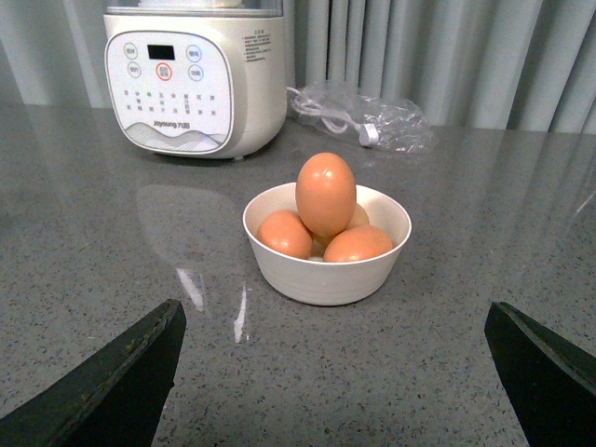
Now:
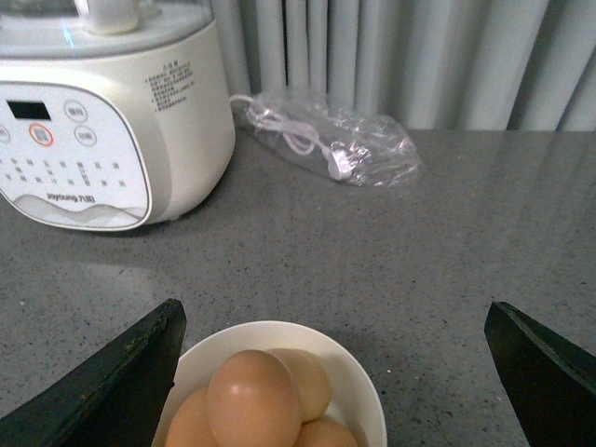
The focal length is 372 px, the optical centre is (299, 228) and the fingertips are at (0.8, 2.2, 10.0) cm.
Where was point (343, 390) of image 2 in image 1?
[380, 221]
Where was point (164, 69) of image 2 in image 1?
[255, 33]
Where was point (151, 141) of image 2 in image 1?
[240, 81]
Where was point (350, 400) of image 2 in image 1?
[385, 224]
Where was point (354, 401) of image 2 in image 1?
[388, 223]
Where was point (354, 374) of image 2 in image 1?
[390, 209]
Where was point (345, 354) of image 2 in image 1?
[383, 196]
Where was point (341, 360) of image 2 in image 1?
[379, 202]
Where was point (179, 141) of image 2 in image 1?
[256, 88]
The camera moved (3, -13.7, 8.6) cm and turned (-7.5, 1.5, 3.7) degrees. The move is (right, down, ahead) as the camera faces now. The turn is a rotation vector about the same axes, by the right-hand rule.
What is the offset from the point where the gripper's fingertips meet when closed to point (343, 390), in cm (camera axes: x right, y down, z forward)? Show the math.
In image 1: (380, 221)
Lens distortion: small
Without the rotation = (380, 221) rotated by (7.5, -1.5, -3.7) degrees = (369, 167)
Shift in y = 167 − 390 = -223 px
Pixels from centre = 167 − 228 = -61 px
Depth = (focal length × move down − pixels from centre × move ahead) ÷ shift = (372 × (-13.7) − (-61) × 8.6) ÷ (-223) = (-5096.4 − (-524.6)) ÷ (-223) = -4571.8 ÷ (-223) = 20.5 cm
Right of the camera = (x − centre x) × depth ÷ focal length = (343 − 299) × 20.5 ÷ 372 = 2.4 cm
Down from the camera = (y − centre y) × depth ÷ focal length = (390 − 228) × 20.5 ÷ 372 = 8.9 cm
Offset = (right, down, depth) − fingertips = (2.4, 8.9, 20.5) − (0.8, 2.2, 10.0) = (1.6, 6.7, 10.5) cm
Between the fingers? no
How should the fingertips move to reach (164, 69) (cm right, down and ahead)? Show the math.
In image 1: (255, 33)
Lens distortion: small
Without the rotation = (255, 33) rotated by (7.5, -1.5, -3.7) degrees = (226, -31)
Shift in y = -31 − 69 = -100 px
Pixels from centre = -31 − 228 = -259 px
Depth = (focal length × move down − pixels from centre × move ahead) ÷ shift = (372 × (-13.7) − (-259) × 8.6) ÷ (-100) = (-5096.4 − (-2227.4)) ÷ (-100) = -2869 ÷ (-100) = 28.7 cm
Right of the camera ≈ -10.5 cm
Down from the camera ≈ -12.4 cm
Offset = (right, down, depth) − fingertips = (-10.5, -12.4, 28.7) − (0.8, 2.2, 10.0) = (-11.3, -14.6, 18.7) cm
Between the fingers? no
